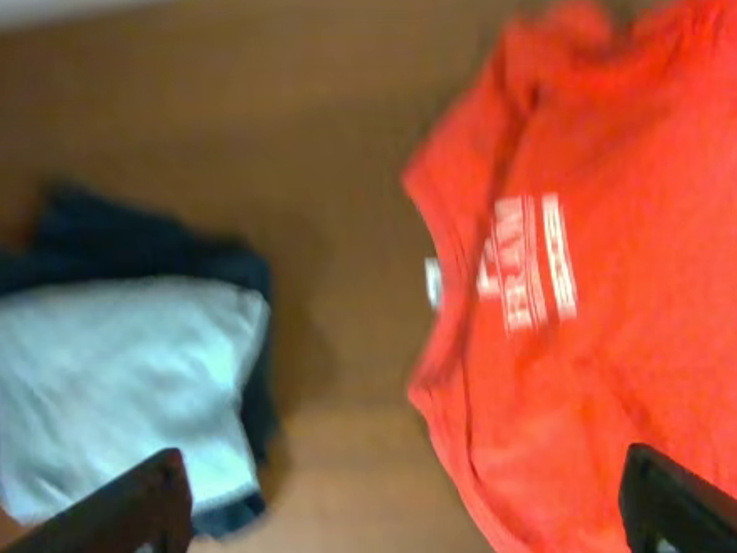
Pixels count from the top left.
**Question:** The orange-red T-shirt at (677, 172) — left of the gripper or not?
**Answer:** no

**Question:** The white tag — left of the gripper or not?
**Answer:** no

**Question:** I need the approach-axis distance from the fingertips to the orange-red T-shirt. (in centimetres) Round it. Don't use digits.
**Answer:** thirty-seven centimetres

